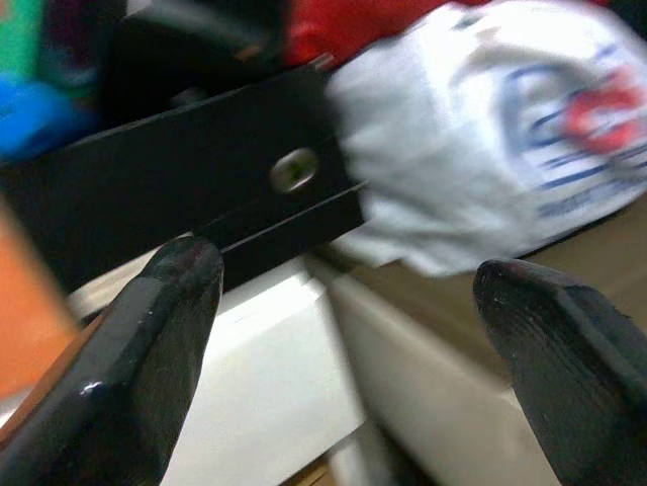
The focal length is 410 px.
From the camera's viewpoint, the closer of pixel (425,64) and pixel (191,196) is pixel (191,196).
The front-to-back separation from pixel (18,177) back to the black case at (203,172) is four centimetres.
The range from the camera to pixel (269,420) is thirty-two centimetres.
